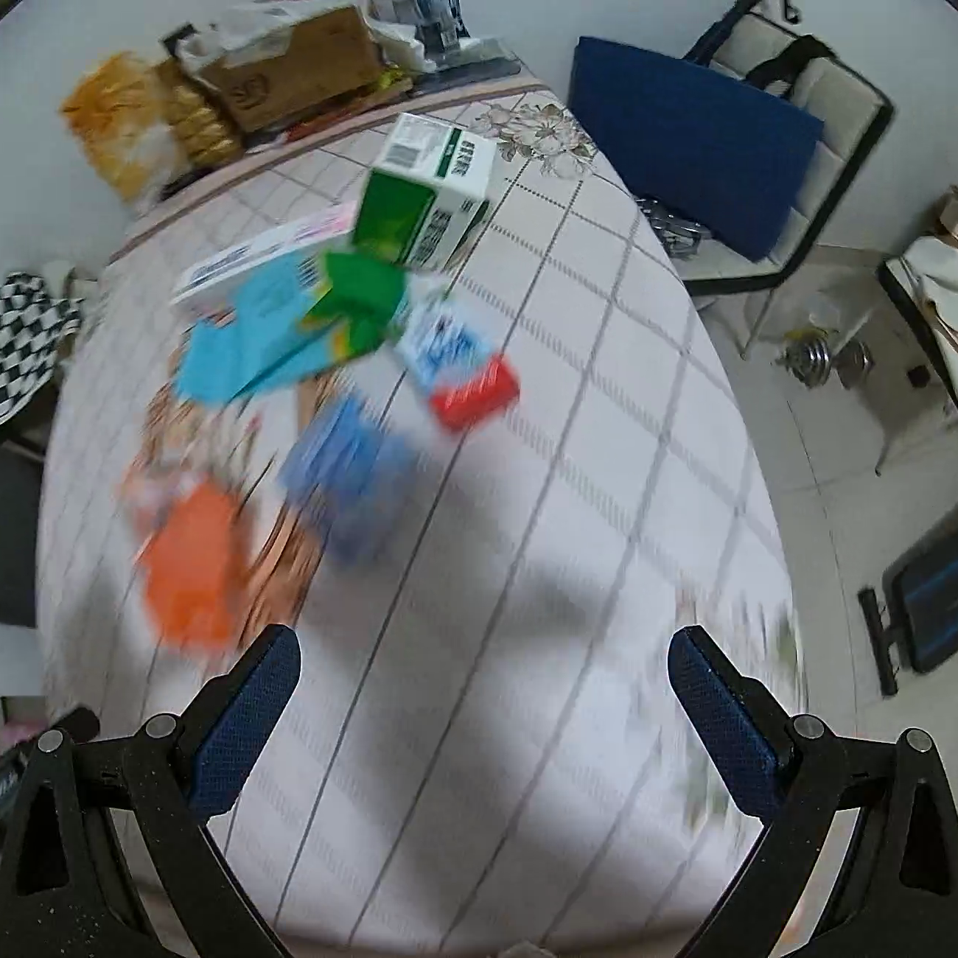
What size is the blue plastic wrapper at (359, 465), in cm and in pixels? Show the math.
Real size ≈ 7.7 cm
Edge pixels: (314, 528), (385, 430)
Size in pixels = sqrt((385 - 314)^2 + (528 - 430)^2) = 121 px
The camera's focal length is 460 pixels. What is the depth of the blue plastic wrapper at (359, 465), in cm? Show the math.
Depth = focal length * real size / size in pixels = 460 * 7.7 / 121 = 29.3 cm
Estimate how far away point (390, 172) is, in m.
0.221
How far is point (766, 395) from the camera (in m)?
0.984
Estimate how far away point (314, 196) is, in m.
0.370
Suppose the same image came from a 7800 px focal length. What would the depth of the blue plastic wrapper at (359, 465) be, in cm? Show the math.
Depth = focal length * real size / size in pixels = 7800 * 7.7 / 121 = 496.4 cm
